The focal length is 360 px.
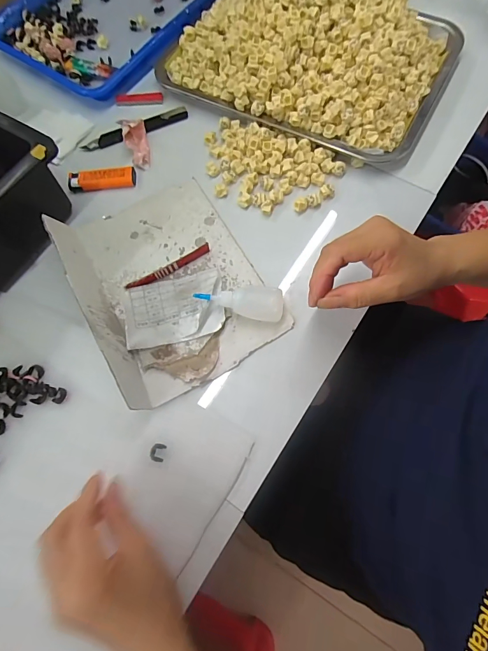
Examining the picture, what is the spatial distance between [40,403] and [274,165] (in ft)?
1.20

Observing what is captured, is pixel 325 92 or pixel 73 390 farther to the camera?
pixel 325 92

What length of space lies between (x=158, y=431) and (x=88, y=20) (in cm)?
61.2

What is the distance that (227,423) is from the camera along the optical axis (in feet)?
1.12

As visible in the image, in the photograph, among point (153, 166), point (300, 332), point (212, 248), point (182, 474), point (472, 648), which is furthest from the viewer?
point (153, 166)

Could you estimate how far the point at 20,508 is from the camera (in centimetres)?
31.8

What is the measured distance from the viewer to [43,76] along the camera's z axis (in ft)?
1.62

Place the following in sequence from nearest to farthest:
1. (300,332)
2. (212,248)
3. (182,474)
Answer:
1. (182,474)
2. (300,332)
3. (212,248)

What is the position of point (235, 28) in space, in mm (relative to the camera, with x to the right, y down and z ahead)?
(-11, -370, 444)

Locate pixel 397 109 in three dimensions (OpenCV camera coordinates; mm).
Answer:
(183, -258, 425)

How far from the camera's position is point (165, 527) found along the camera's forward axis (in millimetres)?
311

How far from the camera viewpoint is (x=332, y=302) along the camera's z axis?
0.968 feet

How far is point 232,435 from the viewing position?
1.104 feet

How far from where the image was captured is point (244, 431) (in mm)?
338

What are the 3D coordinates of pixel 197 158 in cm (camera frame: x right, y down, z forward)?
(-6.0, -21.3, 45.6)

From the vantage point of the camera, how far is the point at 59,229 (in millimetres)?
392

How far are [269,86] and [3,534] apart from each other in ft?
1.76

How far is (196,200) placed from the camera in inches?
16.85

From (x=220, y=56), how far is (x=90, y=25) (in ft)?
0.80

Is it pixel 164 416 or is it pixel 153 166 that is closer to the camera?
pixel 164 416

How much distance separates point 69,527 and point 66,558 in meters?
0.02

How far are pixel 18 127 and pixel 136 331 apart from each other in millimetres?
239

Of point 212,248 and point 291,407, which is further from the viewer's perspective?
point 212,248
